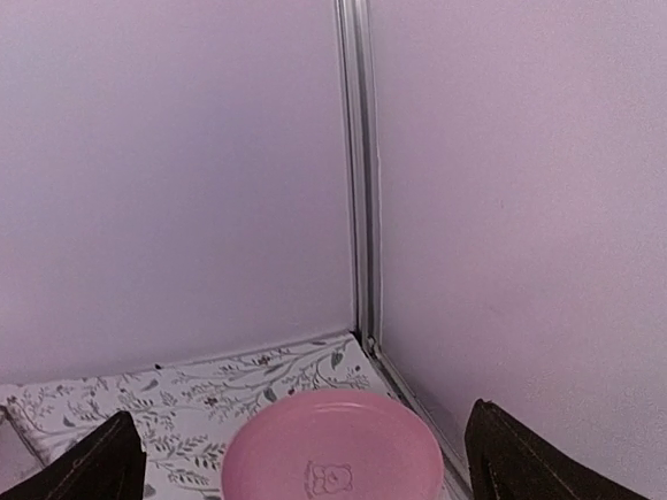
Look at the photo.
**If the gripper moves 0.3 m in the direction it points, is it still short of the pink plate near (x=323, y=450), or not? Reply YES or NO.**
NO.

**For alignment with the pink plate near (x=323, y=450), is a rightward move of the end effector required? Reply YES or NO.**
YES.

**How much do I need to move up or down, in my own frame, to center the gripper on the pink plate near (x=323, y=450)? Tell me briefly.**
Roughly 0.248 m down.

